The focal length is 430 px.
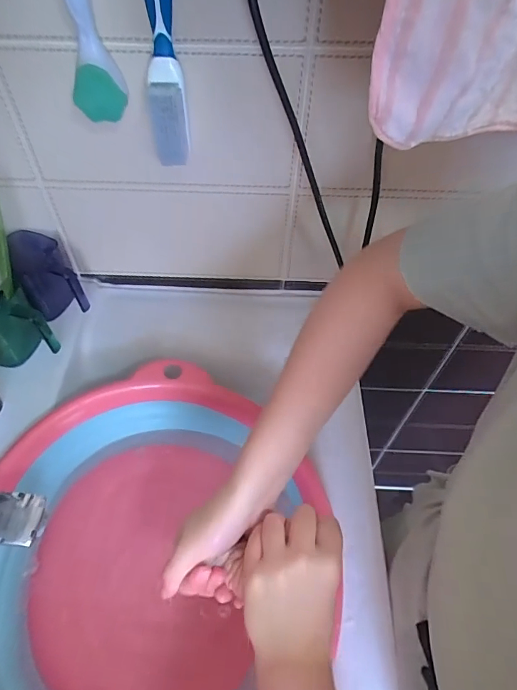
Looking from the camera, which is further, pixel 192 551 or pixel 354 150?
pixel 354 150

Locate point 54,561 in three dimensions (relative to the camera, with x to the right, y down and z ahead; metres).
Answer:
(-0.231, 0.242, 0.494)

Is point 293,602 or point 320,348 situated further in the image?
point 320,348

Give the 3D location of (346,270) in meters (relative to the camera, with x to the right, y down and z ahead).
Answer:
(0.075, -0.064, 0.367)

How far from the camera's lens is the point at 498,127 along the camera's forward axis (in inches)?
11.90

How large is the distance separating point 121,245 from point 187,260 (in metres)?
0.093

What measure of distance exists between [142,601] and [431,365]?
1.997ft

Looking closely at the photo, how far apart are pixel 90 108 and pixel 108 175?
0.090 m

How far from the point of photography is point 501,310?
28.2cm

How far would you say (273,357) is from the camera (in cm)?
60.6

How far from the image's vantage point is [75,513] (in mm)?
520

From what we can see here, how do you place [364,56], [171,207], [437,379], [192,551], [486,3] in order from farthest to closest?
1. [437,379]
2. [171,207]
3. [364,56]
4. [192,551]
5. [486,3]

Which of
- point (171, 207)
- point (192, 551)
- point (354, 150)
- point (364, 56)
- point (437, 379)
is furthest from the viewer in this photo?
point (437, 379)

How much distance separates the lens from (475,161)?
18.49 inches

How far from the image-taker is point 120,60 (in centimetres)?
38.2

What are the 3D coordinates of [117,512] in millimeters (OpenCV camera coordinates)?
(-175, 205, 539)

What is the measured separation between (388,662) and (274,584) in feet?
0.579

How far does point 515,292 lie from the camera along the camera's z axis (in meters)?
0.268

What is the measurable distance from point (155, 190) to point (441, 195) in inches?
13.29

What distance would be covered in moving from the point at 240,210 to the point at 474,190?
27.4cm

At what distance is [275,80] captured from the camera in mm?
374

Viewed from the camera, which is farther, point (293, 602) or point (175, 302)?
point (175, 302)

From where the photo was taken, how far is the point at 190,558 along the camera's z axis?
1.149ft
